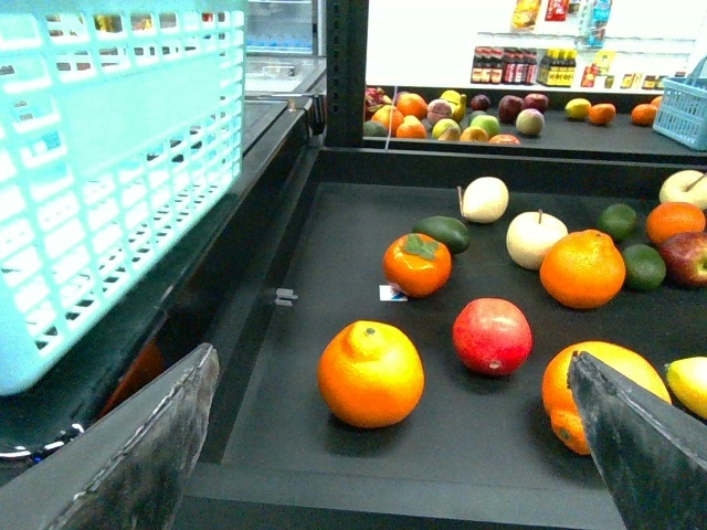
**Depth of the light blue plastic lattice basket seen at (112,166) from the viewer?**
24.5cm.

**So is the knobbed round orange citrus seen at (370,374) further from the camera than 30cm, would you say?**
Yep.

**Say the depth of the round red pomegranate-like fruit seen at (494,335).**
45.8cm.

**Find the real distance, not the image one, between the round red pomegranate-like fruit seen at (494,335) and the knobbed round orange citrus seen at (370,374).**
14.9cm.

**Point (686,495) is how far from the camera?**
7.0cm.

